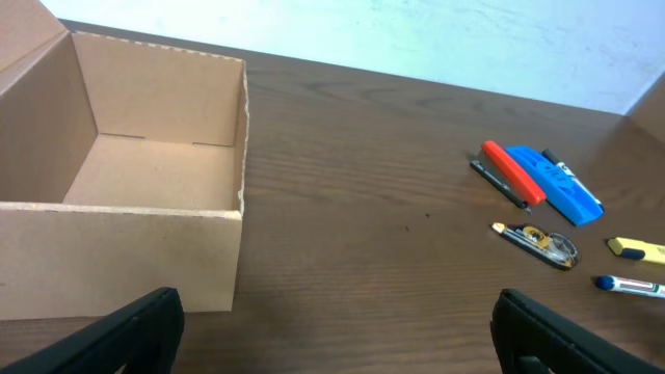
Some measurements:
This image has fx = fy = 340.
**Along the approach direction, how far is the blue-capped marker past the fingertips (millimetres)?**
200 millimeters

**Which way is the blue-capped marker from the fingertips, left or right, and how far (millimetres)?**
286 millimeters right

